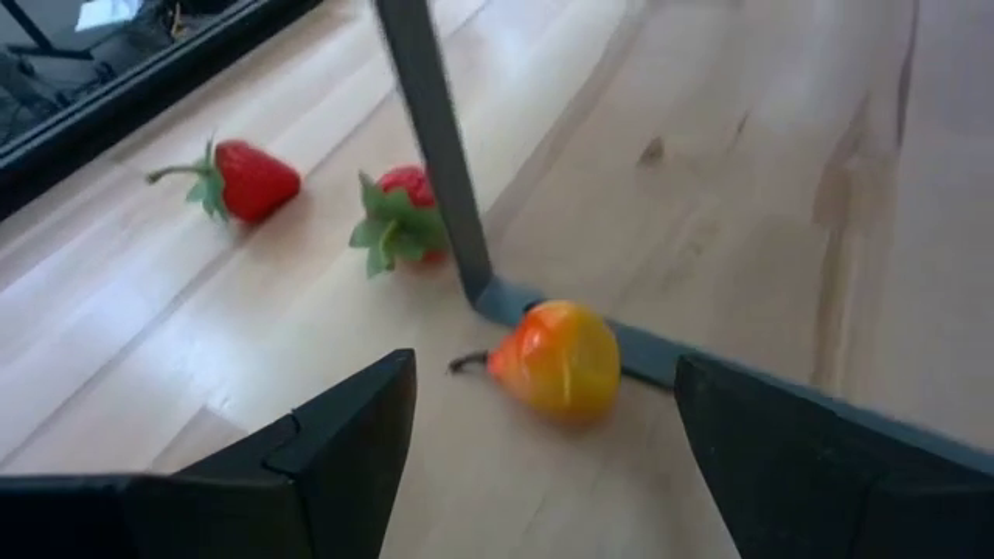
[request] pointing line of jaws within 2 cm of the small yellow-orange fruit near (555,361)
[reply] yes
